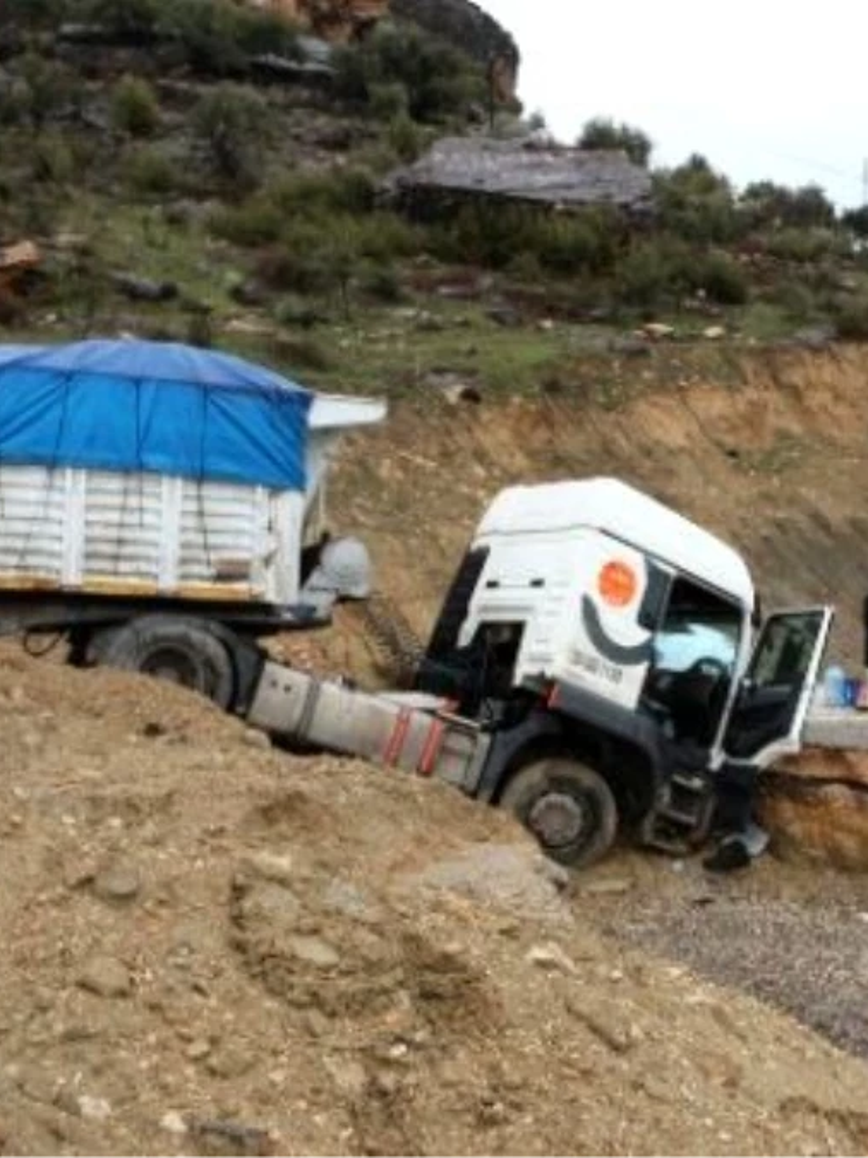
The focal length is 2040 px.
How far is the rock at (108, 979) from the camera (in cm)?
632.0
